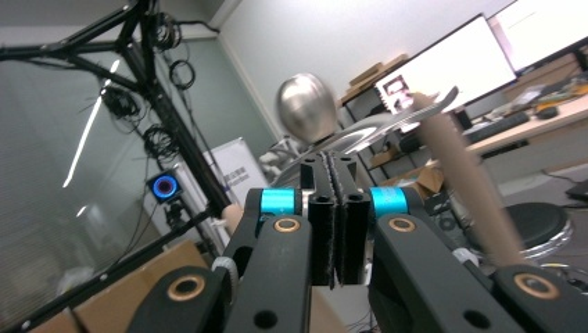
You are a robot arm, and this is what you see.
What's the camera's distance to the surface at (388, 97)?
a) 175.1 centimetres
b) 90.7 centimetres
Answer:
a
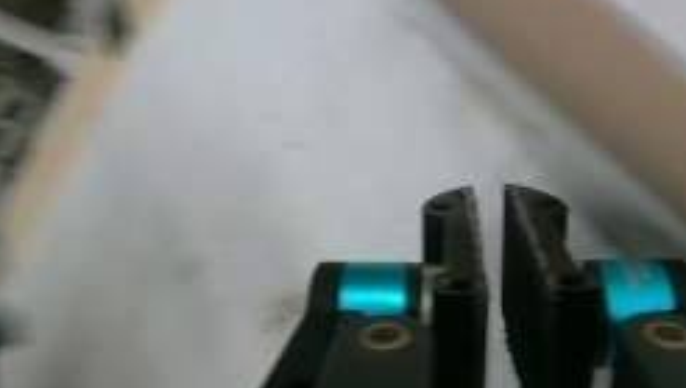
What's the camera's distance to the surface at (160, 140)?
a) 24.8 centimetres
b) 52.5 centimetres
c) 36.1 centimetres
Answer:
a
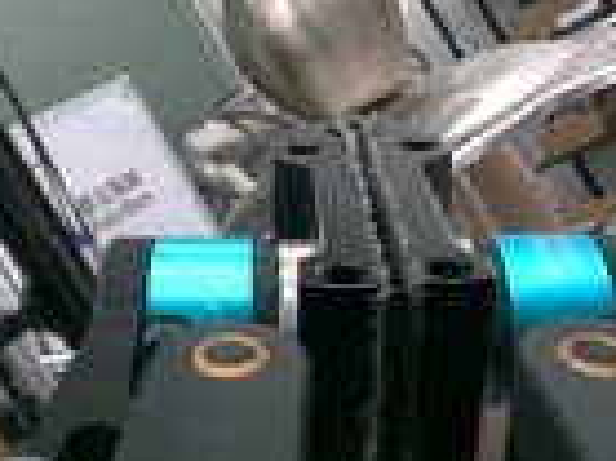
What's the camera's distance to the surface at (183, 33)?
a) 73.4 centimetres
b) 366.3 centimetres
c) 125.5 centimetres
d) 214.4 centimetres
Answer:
b
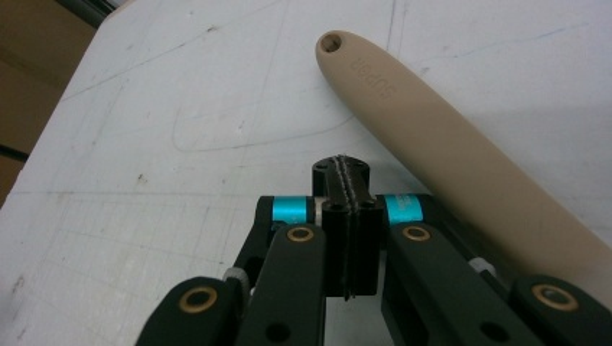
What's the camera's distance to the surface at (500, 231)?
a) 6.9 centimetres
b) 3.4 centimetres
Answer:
a
